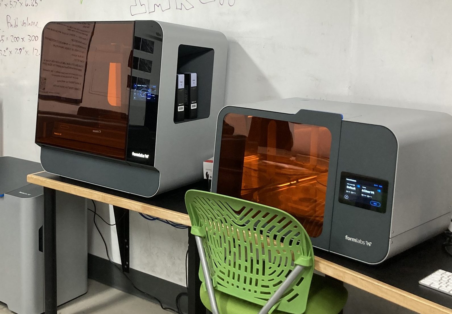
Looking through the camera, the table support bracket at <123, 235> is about 3.911 metres away.
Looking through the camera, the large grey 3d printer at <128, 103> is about 3.053 metres away.
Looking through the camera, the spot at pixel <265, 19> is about 3.298 metres away.
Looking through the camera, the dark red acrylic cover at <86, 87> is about 3.206 metres away.
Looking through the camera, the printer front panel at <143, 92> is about 3.008 metres away.
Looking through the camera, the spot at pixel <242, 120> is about 2.823 metres away.
